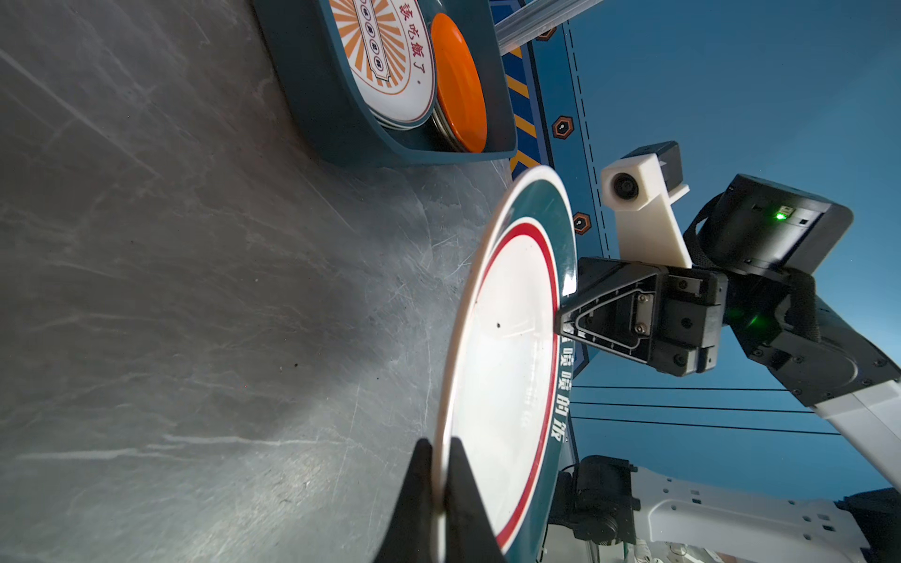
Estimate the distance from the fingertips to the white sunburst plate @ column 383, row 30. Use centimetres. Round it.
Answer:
I estimate 32 centimetres.
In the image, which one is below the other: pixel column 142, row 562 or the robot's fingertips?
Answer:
In the image, pixel column 142, row 562 is below the robot's fingertips.
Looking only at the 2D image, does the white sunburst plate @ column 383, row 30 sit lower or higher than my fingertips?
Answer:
In the 2D image, the white sunburst plate @ column 383, row 30 appears higher than the fingertips.
